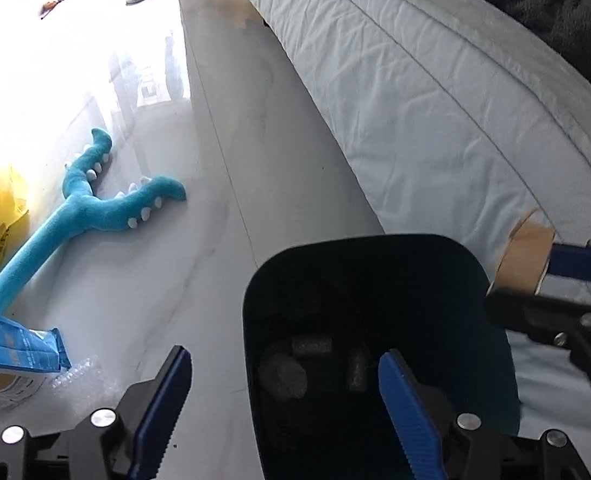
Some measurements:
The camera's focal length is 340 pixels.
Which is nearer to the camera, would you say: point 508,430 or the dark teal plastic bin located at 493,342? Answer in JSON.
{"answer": "point 508,430"}

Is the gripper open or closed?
The gripper is open.

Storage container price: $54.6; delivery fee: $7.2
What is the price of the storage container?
The storage container costs $54.6.

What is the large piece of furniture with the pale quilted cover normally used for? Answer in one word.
Sleeping

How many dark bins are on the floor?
One bin.

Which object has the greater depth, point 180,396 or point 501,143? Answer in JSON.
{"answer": "point 501,143"}

